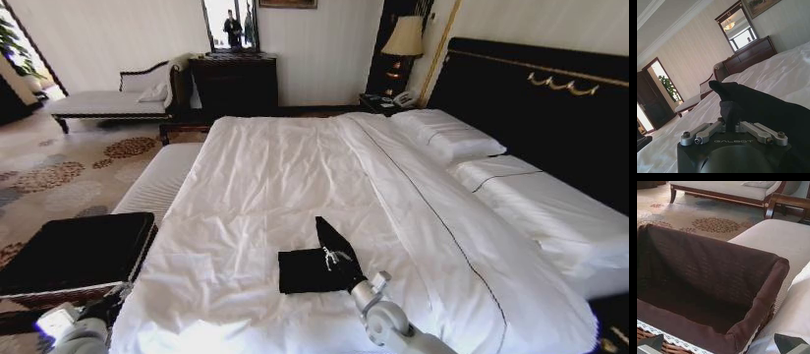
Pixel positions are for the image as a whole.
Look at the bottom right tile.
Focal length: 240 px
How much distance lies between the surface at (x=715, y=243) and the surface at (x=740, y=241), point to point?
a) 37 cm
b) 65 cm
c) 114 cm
b
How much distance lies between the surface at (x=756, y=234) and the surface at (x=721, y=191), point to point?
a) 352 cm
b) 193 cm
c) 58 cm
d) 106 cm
b
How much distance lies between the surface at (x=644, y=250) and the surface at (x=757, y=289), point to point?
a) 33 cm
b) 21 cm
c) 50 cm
a
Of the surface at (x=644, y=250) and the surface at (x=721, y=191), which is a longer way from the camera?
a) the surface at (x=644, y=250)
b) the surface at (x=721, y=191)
b
